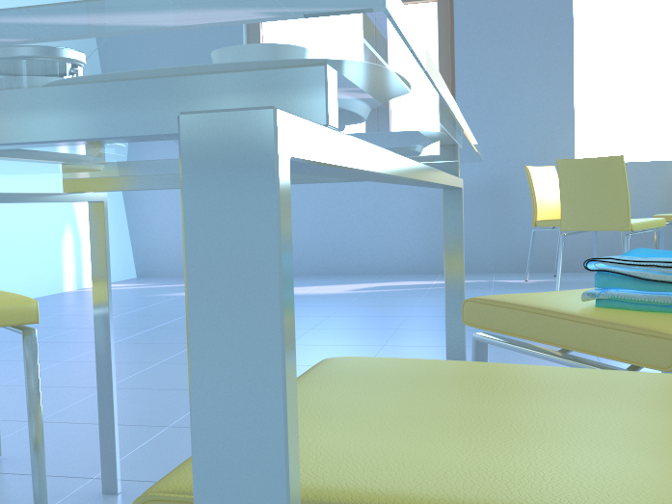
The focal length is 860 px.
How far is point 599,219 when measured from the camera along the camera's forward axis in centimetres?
433

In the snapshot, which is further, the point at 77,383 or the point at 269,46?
the point at 77,383

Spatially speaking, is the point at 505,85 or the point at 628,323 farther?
the point at 505,85

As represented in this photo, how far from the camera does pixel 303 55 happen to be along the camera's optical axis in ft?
1.03

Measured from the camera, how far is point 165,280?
19.7ft

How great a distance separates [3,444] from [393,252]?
4.29 meters

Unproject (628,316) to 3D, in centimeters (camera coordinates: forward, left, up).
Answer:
(103, -34, -8)

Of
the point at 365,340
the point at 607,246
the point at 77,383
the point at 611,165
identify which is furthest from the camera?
the point at 607,246

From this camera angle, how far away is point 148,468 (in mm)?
1694

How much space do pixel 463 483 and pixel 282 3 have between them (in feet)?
0.90

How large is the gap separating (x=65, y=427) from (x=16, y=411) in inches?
10.1

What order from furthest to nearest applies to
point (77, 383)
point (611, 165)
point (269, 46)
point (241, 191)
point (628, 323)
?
point (611, 165) → point (77, 383) → point (628, 323) → point (269, 46) → point (241, 191)

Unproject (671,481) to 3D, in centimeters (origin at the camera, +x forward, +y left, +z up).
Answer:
(45, -17, -12)

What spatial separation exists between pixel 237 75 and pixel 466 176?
221 inches

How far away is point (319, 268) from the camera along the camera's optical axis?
240 inches

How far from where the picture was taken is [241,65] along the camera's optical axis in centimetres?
33

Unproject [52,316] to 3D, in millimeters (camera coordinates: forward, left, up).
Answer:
(4162, 1409, -321)

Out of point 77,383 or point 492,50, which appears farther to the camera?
point 492,50

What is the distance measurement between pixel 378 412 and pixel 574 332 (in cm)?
53

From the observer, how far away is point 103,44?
10.9 inches

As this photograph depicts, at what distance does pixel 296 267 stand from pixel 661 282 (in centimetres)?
511

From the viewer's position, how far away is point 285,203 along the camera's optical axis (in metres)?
0.27

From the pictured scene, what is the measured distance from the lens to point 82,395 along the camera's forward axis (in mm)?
2373
